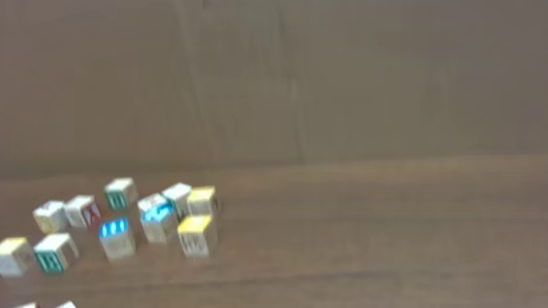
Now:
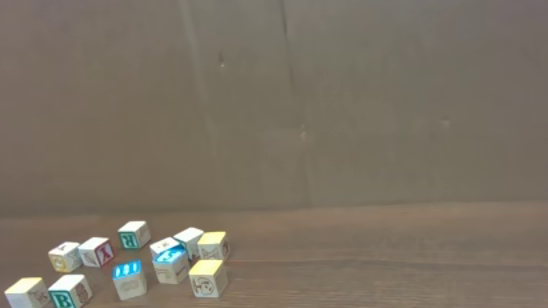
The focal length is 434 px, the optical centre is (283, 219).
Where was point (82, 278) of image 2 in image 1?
[67, 237]
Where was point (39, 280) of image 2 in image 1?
[24, 240]
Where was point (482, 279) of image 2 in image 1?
[478, 232]
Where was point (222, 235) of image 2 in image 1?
[211, 191]
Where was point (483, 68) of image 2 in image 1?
[483, 12]
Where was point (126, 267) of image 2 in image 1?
[112, 226]
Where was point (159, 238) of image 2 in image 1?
[146, 194]
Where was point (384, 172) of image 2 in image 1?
[379, 126]
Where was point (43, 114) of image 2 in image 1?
[21, 69]
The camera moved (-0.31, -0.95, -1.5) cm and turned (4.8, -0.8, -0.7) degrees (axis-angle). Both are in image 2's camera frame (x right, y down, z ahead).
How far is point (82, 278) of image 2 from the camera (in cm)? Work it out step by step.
Match in image 1: (67, 237)
Lens distortion: small
Corrected for the turn = (67, 237) rotated by (-4.8, 0.8, 0.7) degrees = (73, 271)
Shift in x = 73 - 82 = -9 px, too small to triangulate
Estimated depth ≈ 49.9 cm
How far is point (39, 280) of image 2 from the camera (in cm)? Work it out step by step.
Match in image 1: (24, 240)
Lens distortion: small
Corrected for the turn = (24, 240) rotated by (-4.8, 0.8, 0.7) degrees = (30, 273)
Shift in x = 30 - 39 = -9 px, too small to triangulate
Estimated depth ≈ 50.6 cm
